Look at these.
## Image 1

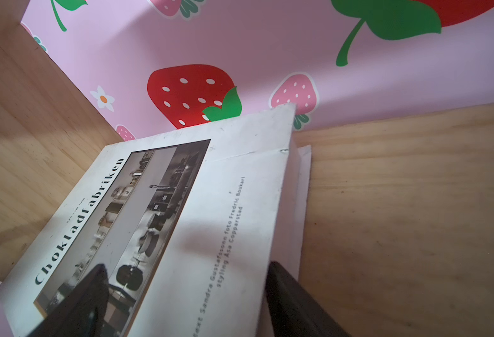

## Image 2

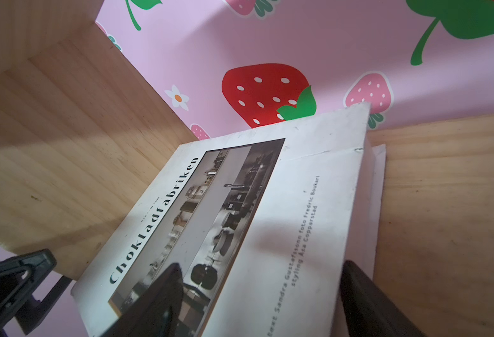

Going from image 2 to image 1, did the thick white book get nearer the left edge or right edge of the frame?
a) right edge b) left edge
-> b
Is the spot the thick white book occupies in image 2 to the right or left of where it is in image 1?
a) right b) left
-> a
